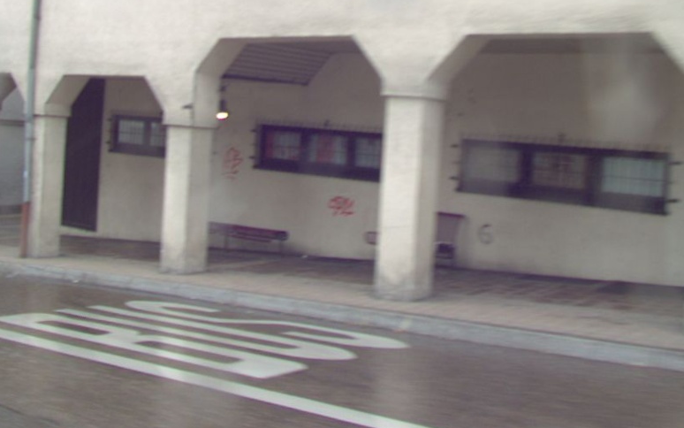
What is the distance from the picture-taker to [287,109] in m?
14.6

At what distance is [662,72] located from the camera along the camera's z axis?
11.0 metres

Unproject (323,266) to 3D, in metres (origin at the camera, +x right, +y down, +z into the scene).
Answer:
(-0.30, 0.77, 13.44)

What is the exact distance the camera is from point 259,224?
49.6 feet

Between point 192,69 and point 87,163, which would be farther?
point 87,163

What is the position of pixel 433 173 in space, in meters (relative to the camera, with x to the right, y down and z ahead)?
(1.01, -0.44, 9.86)

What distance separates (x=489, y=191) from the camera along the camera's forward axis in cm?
1263

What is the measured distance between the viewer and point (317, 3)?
10392 mm

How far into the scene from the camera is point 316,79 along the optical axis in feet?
46.6

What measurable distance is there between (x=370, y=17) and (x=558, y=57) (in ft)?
10.3

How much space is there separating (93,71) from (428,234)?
609 cm

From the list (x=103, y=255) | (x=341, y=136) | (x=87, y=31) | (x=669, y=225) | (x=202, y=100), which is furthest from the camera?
(x=103, y=255)

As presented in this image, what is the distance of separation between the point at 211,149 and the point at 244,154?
123 inches

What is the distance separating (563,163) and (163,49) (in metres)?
5.64

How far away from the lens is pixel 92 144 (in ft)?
58.4

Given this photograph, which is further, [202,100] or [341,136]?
[341,136]

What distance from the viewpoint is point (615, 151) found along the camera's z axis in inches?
454

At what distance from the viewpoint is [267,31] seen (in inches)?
428

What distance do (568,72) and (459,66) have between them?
8.78 feet

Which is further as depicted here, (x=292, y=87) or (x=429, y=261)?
(x=292, y=87)

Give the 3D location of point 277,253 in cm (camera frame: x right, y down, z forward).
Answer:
(-108, 63, 1490)

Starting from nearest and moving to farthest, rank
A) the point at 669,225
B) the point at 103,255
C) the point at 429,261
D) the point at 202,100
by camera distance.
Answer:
the point at 429,261
the point at 669,225
the point at 202,100
the point at 103,255

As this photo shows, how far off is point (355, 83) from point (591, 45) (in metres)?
4.08
